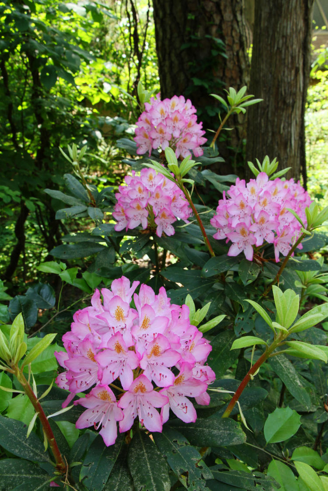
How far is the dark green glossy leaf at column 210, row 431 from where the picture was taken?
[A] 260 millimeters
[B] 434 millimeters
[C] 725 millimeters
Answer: [B]
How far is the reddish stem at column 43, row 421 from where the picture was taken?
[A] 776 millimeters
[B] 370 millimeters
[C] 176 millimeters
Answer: [B]
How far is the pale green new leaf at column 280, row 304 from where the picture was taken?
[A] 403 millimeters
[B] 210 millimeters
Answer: [A]
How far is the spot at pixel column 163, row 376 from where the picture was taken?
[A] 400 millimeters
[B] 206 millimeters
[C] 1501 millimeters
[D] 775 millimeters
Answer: [A]
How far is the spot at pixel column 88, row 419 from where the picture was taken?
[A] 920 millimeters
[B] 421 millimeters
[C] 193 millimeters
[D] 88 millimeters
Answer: [B]
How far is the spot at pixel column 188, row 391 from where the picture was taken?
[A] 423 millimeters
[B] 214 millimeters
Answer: [A]
